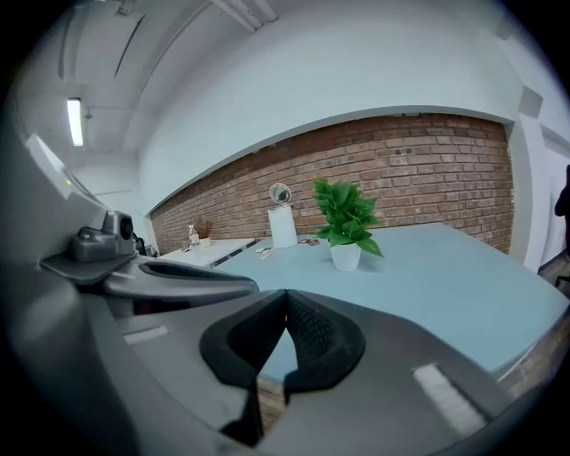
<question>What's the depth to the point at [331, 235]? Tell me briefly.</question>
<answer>About 13.7 inches.</answer>
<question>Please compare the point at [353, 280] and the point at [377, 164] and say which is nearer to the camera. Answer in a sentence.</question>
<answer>The point at [353, 280] is the nearer one.</answer>
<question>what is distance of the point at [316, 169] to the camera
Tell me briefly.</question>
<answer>Around 31.3 inches.</answer>
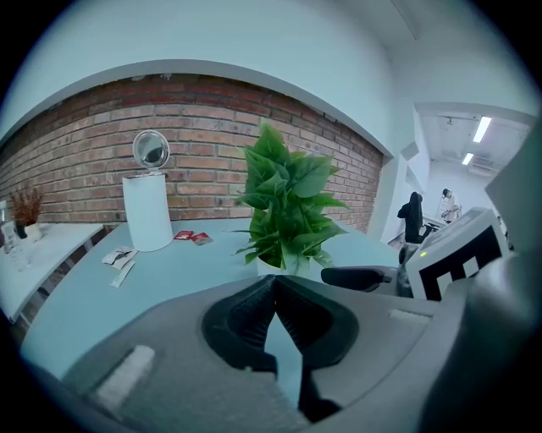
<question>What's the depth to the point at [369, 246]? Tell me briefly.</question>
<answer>About 18.3 inches.</answer>
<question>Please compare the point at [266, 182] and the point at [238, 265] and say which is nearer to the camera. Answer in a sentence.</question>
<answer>The point at [266, 182] is the nearer one.</answer>
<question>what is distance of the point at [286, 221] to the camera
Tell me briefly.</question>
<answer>Around 7.4 inches.</answer>
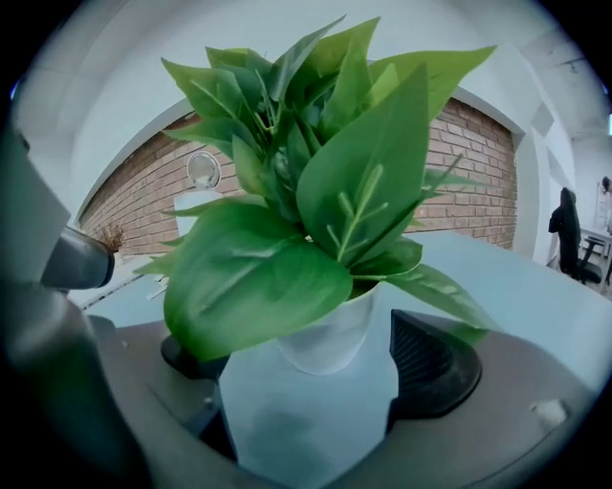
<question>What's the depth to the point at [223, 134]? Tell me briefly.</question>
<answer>About 3.3 inches.</answer>
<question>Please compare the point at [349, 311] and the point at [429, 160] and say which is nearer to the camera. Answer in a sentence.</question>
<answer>The point at [349, 311] is the nearer one.</answer>
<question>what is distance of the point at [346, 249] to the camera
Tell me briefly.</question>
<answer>Around 3.0 inches.</answer>
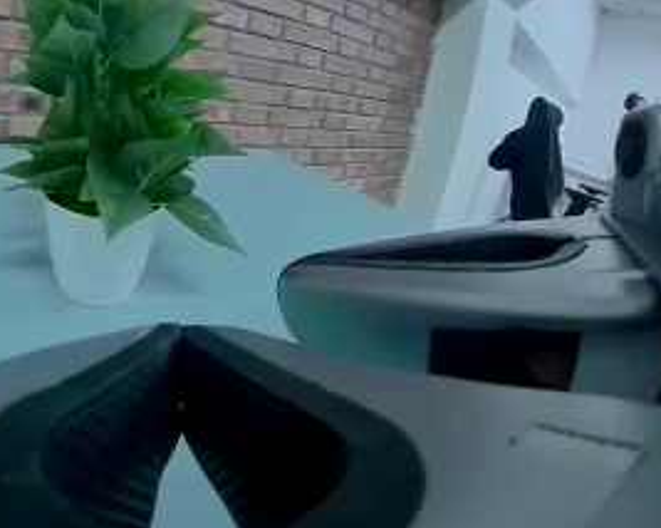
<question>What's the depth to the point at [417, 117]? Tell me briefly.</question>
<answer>About 62.5 inches.</answer>
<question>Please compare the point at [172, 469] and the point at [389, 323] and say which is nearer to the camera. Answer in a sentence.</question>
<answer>The point at [389, 323] is the nearer one.</answer>
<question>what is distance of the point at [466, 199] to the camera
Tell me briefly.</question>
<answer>Around 72.9 inches.</answer>
